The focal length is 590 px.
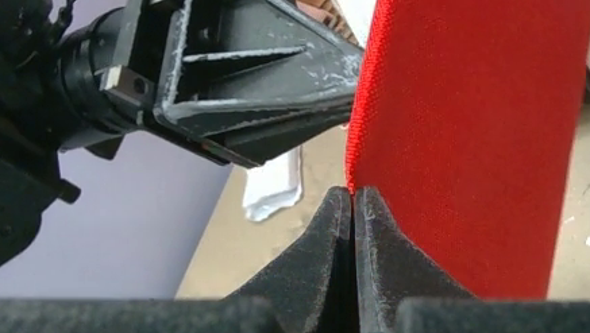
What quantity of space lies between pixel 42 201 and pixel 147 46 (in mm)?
110

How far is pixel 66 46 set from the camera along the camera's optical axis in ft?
0.906

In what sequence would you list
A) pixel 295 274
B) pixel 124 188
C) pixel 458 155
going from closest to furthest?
pixel 295 274 < pixel 458 155 < pixel 124 188

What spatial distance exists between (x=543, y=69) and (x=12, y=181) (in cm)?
24.0

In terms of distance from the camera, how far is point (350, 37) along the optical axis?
26.77 inches

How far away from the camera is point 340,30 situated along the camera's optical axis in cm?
69.1

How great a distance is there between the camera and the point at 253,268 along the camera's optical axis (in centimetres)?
66.1

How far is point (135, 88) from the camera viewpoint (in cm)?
22.3

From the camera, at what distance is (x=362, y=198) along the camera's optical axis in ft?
0.431

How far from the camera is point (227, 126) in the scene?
0.221 m

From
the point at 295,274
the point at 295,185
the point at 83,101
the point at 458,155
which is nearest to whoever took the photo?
the point at 295,274

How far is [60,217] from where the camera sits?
699 mm

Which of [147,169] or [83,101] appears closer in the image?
[83,101]

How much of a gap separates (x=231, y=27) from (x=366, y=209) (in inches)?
5.30

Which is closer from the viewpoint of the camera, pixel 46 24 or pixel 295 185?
pixel 46 24

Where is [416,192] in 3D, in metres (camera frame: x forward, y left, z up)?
(0.171, -0.036, -0.008)

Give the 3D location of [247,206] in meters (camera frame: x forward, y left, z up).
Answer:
(0.685, 0.052, -0.046)

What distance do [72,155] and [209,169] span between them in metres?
0.171

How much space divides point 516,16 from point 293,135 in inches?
3.68

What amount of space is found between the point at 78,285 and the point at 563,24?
64.9cm

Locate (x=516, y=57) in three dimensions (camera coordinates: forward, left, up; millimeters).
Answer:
(204, -80, 40)

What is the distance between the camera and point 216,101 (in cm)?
21.0

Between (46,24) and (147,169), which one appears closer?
(46,24)
